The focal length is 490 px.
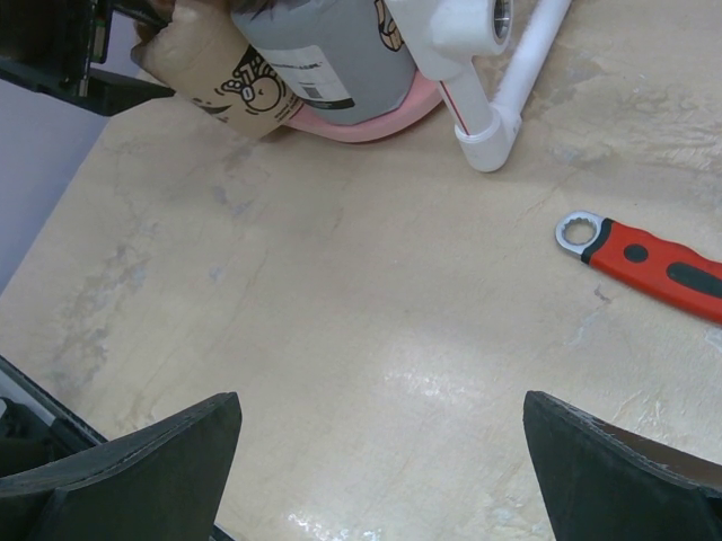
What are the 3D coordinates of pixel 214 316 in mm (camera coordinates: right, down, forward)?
(-135, 42, 459)

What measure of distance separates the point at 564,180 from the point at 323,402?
9.63 inches

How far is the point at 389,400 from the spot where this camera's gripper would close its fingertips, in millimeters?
211

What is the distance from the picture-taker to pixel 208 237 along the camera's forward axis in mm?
506

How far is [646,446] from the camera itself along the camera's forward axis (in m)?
0.09

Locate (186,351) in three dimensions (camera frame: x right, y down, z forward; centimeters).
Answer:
(-16.0, 7.5, 45.8)

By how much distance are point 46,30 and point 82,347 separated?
32.2 cm

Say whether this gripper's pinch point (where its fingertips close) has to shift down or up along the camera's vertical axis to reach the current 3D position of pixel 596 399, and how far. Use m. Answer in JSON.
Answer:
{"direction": "down", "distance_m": 0.040}

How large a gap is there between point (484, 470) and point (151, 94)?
37.6 cm

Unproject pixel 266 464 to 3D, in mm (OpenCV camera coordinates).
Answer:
(-71, 148, 374)

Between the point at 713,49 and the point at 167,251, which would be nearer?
the point at 713,49

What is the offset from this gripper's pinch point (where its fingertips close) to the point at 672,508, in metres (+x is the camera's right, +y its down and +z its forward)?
(0.041, -0.003, -0.077)

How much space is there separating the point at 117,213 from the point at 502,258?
18.38 inches

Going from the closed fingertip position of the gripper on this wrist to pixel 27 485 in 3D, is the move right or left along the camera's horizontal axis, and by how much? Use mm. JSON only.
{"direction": "left", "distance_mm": 53}

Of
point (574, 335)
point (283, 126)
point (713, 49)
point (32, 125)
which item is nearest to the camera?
point (574, 335)

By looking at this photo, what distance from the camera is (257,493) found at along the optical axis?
1.211ft

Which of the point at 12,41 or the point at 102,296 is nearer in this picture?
the point at 12,41

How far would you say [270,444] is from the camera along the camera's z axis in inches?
14.96

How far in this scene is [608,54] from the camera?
0.38m

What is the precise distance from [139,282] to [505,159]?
392 millimetres

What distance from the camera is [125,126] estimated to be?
0.67 metres

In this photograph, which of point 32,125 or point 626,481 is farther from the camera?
point 32,125

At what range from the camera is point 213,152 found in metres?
0.56

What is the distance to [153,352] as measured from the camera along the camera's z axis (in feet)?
1.57

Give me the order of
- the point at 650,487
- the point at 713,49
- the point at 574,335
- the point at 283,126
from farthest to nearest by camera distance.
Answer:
the point at 283,126 → the point at 713,49 → the point at 574,335 → the point at 650,487

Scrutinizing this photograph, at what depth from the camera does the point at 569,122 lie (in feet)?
1.21

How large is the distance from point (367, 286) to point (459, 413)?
0.411ft
